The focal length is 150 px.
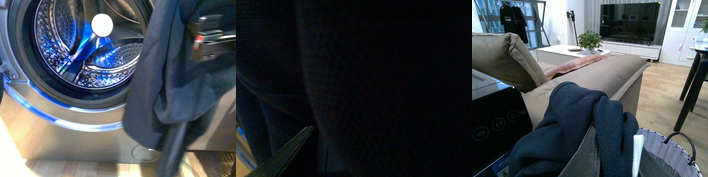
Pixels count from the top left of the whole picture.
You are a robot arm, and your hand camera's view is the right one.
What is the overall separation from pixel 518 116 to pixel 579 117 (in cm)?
18.8

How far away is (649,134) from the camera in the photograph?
732 millimetres

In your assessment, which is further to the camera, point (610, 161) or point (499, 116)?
point (499, 116)

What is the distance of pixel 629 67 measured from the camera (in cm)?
83.1

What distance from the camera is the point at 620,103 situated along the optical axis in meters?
0.085

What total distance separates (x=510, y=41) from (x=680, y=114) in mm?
1264

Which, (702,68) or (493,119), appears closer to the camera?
(493,119)

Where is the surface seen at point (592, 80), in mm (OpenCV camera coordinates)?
(10, -31, 603)

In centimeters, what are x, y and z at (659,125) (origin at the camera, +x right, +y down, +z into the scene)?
(63.8, 34.0, 134.6)

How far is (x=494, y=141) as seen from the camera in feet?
0.691

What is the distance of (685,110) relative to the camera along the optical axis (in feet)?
3.734

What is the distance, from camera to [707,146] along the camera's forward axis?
3.602 ft

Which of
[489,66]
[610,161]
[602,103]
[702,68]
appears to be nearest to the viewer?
[610,161]

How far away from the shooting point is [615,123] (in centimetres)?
7.0

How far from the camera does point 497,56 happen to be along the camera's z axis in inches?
20.78

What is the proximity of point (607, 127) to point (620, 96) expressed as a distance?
630 millimetres
